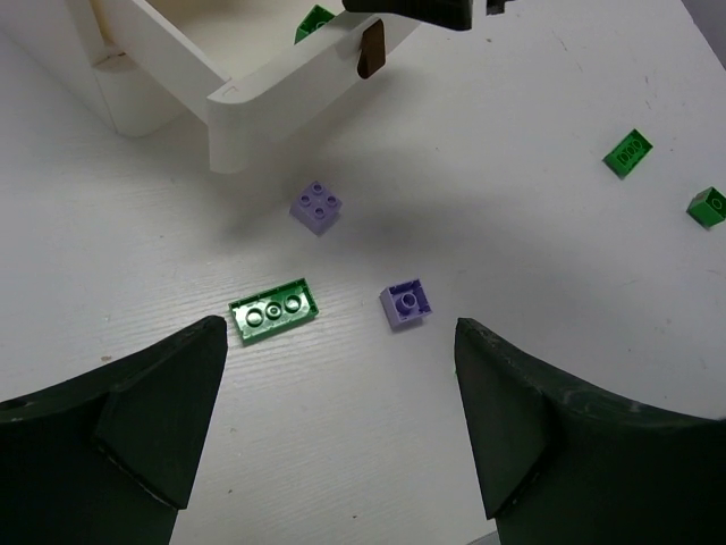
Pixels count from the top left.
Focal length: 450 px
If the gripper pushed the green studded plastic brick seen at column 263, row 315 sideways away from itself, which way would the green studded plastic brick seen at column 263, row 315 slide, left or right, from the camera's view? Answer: left
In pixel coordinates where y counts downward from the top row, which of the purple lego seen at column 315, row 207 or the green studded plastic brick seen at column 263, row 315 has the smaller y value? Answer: the purple lego
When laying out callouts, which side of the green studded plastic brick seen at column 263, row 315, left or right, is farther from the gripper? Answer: left
